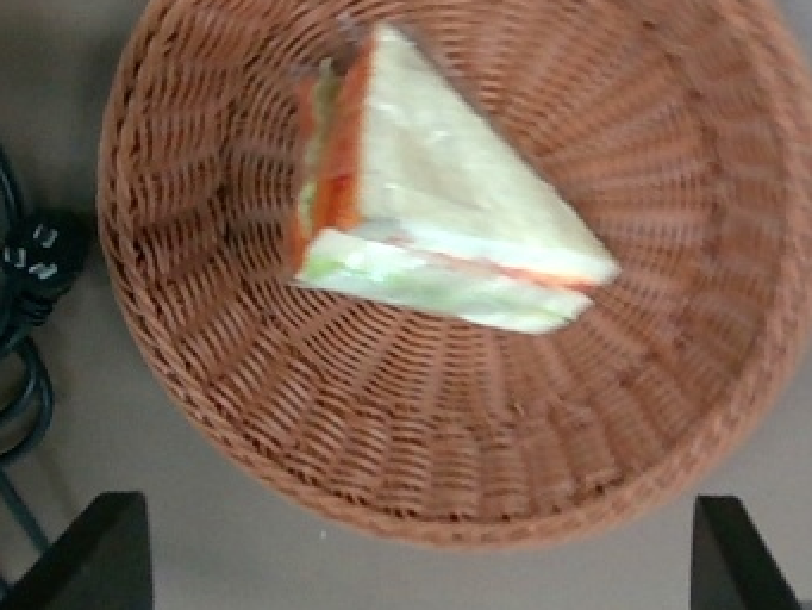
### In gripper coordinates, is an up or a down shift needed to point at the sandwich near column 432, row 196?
Up

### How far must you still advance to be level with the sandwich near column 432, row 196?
Approximately 6.2 inches

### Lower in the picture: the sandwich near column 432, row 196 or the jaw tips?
The jaw tips

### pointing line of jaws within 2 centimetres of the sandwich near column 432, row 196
Nope

